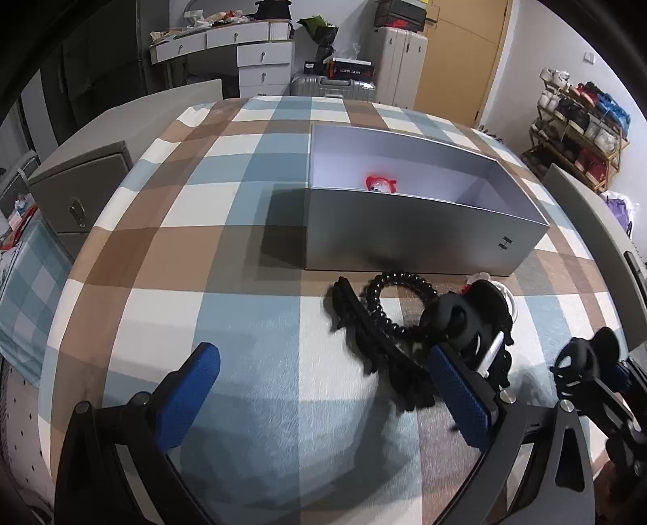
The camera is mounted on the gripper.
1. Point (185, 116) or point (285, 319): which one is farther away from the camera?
Of point (185, 116) and point (285, 319), the one sitting further away is point (185, 116).
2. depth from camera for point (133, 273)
The distance between the camera and point (133, 273) comes out to 15.0 centimetres.
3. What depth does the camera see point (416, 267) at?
Point (416, 267) has a depth from the camera of 16.5 centimetres.
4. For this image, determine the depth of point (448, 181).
Looking through the camera, point (448, 181) is about 20.7 centimetres away.
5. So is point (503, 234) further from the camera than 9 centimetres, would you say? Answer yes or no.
Yes.
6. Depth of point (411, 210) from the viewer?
In camera coordinates, point (411, 210) has a depth of 12.4 centimetres.
